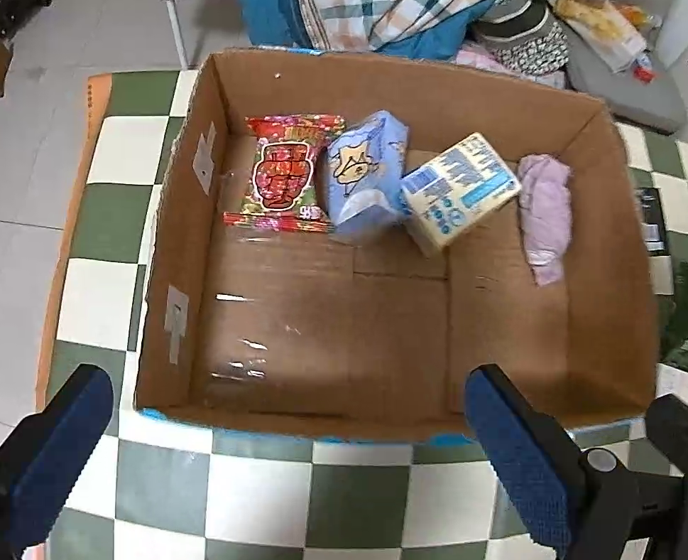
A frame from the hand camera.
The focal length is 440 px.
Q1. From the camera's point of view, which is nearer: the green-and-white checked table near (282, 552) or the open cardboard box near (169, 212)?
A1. open cardboard box

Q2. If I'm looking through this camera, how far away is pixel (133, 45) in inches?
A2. 45.8

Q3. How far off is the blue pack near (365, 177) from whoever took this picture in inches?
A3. 12.4

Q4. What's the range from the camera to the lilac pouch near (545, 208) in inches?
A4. 13.0

